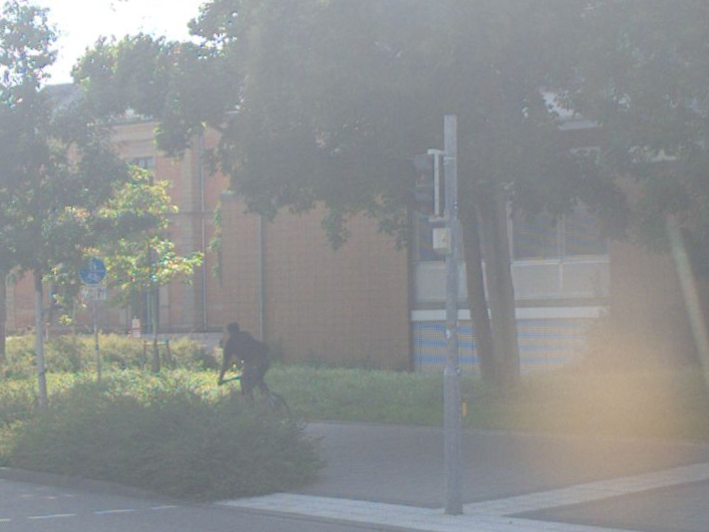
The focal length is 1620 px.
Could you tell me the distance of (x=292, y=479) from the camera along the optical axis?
1763 cm

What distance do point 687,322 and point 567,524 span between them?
2387cm

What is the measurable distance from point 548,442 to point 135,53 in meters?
11.2

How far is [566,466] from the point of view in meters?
17.9

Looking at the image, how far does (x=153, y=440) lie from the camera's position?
18.2 meters

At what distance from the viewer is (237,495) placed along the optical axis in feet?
55.7

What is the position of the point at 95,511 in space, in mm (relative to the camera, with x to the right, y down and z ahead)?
(-2557, 2313, 16047)

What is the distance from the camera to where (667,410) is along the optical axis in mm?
22509

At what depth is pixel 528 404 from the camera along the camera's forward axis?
2542cm

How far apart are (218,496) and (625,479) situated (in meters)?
4.24

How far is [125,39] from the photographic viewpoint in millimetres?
29506

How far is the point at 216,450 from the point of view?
17203 mm

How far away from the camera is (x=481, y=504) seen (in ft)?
50.3

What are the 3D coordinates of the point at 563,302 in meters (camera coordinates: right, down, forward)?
(5.06, 0.84, 39.07)

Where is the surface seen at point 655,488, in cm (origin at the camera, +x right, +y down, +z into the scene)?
(294, 207, 1564)
